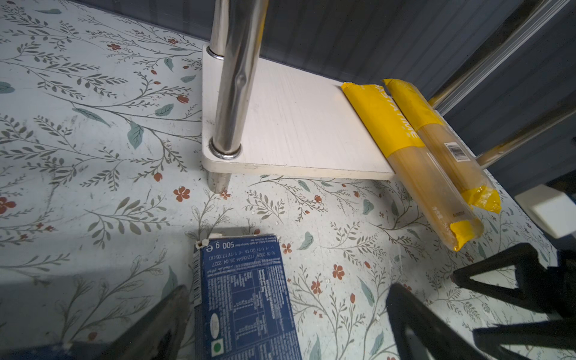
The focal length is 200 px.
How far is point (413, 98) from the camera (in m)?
0.413
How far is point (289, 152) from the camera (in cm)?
22.4
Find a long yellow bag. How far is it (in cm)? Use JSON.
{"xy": [454, 223], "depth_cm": 22.5}
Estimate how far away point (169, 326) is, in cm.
7.9
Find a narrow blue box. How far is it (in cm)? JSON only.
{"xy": [247, 309], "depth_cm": 15.6}
